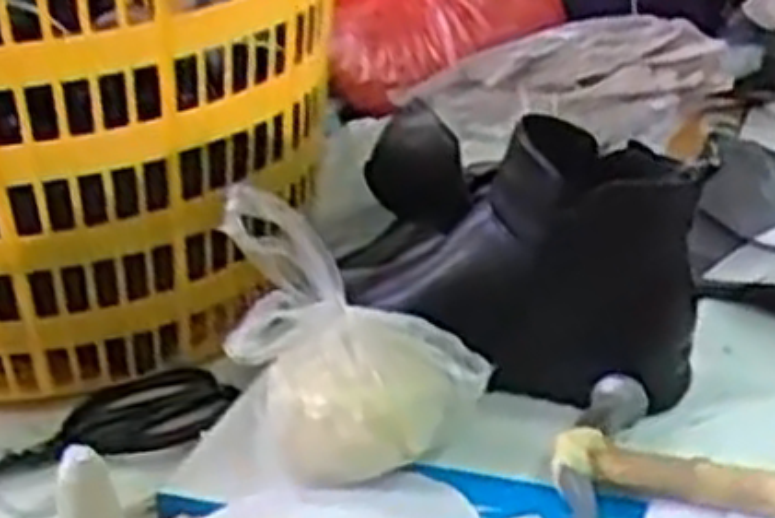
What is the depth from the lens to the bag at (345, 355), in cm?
69.5
